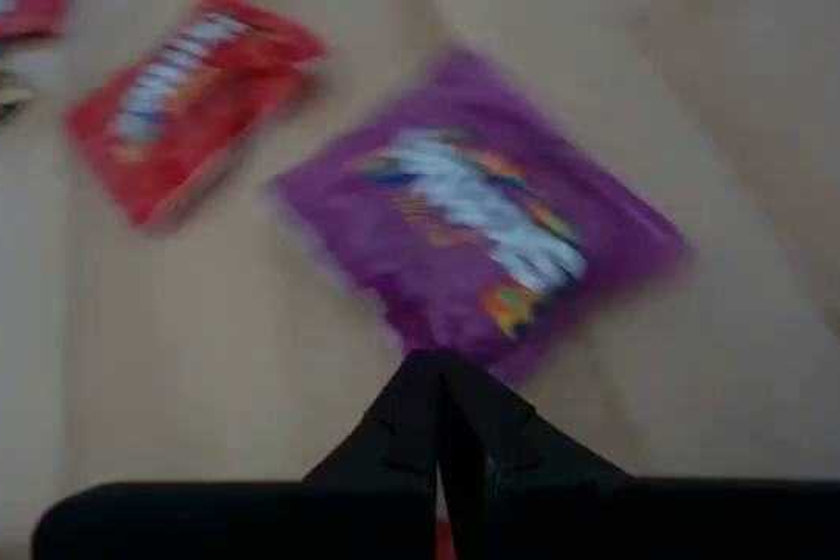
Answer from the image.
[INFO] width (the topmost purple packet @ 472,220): 62 mm.
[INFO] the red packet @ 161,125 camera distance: 157 mm.
